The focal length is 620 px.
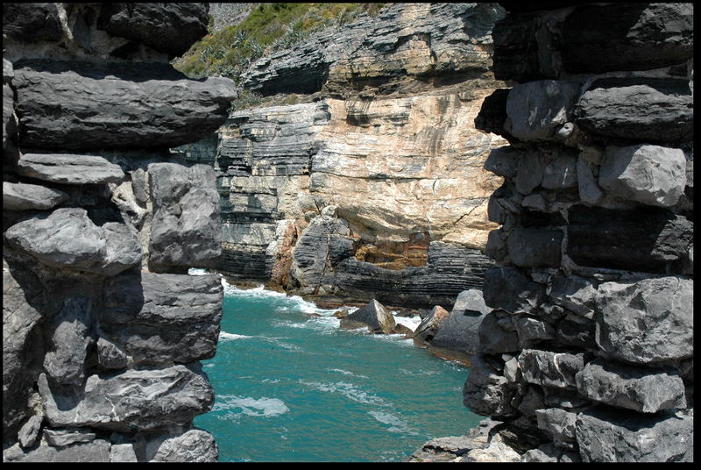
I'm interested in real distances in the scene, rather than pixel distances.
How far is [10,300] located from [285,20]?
97.4 feet

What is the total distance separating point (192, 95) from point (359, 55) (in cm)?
1860

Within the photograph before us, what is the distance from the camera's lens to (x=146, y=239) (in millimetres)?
3033

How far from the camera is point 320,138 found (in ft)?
67.8

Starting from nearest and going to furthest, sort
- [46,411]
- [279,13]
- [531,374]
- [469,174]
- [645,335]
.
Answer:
[46,411]
[645,335]
[531,374]
[469,174]
[279,13]

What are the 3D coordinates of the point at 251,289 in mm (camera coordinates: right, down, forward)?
(-3336, 1854, 21062)

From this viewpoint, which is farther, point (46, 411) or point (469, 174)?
point (469, 174)

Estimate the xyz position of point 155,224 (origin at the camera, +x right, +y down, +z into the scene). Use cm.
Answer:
(-94, -5, 299)

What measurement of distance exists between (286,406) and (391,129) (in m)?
12.4

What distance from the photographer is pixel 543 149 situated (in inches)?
157

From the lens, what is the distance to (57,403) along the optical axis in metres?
2.75

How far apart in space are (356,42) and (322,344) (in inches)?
468

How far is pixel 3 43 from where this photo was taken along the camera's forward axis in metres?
2.75

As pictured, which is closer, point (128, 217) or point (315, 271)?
point (128, 217)

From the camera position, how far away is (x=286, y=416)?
27.9 ft

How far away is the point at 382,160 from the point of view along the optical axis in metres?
19.4

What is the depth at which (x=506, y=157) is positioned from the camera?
4.29m

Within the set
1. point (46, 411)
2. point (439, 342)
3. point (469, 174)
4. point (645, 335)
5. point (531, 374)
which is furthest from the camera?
point (469, 174)

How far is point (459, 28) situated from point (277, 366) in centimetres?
1230

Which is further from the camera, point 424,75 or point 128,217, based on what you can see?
point 424,75

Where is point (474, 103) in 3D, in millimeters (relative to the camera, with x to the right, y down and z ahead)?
(3677, -3885, 18453)

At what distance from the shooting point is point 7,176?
267 centimetres

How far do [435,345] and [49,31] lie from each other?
11.5m
